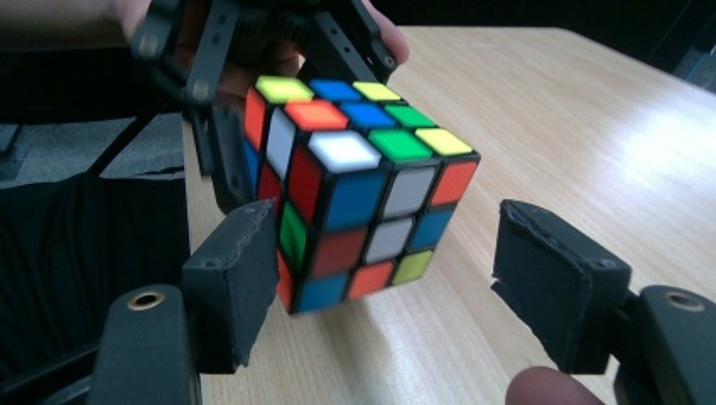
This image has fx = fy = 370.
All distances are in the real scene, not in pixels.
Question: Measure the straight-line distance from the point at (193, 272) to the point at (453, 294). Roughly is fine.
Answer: Around 6 inches, point to point.

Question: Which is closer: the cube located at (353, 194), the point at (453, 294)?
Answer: The nearer one is the cube located at (353, 194).

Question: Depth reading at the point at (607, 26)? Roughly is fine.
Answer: I'd say 48 inches.

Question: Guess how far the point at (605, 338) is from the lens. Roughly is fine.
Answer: It's 3 inches away.

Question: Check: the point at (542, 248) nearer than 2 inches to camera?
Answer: No.

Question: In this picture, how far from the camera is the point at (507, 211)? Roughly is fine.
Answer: Around 4 inches.

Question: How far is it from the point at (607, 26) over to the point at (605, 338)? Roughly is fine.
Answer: ~60 inches

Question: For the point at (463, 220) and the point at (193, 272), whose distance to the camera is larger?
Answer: The farther one is the point at (463, 220).

